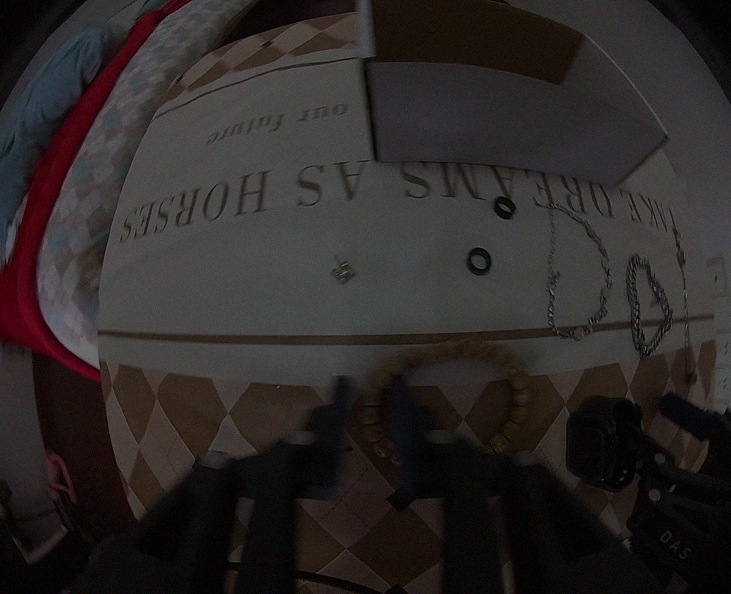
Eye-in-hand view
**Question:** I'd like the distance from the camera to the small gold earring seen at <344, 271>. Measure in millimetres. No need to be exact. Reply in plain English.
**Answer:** The small gold earring seen at <344, 271> sits 137 millimeters from the camera.

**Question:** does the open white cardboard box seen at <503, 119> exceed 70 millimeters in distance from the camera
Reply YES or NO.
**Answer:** YES

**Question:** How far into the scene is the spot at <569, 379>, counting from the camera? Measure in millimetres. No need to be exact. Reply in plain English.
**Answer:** The distance from the camera to the spot at <569, 379> comes out to 120 millimeters.

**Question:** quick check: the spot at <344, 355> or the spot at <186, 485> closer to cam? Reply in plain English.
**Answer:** When the spot at <344, 355> and the spot at <186, 485> are compared by distance to the camera, the closer is the spot at <186, 485>.

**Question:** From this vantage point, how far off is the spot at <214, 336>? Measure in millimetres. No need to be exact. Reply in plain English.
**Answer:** Relative to the camera, the spot at <214, 336> sits at a depth of 138 millimeters.

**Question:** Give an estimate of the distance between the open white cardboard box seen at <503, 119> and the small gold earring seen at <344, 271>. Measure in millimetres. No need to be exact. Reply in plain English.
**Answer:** Going straight from the open white cardboard box seen at <503, 119> to the small gold earring seen at <344, 271> covers 111 millimeters.

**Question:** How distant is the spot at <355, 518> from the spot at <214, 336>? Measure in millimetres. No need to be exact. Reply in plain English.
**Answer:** The straight-line distance between the spot at <214, 336> and the spot at <355, 518> is 125 millimeters.

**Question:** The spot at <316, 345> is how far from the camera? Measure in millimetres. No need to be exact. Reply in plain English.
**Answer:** The distance from the camera to the spot at <316, 345> is 133 millimeters.

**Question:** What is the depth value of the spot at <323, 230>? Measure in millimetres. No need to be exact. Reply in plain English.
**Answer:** The spot at <323, 230> has a depth from the camera of 142 millimeters.

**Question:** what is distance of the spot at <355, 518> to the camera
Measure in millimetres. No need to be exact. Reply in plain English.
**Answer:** In camera coordinates, the spot at <355, 518> has a depth of 119 millimeters.

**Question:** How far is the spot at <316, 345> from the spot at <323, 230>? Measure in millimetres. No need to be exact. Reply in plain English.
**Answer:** From the spot at <316, 345> to the spot at <323, 230> it is 59 millimeters.

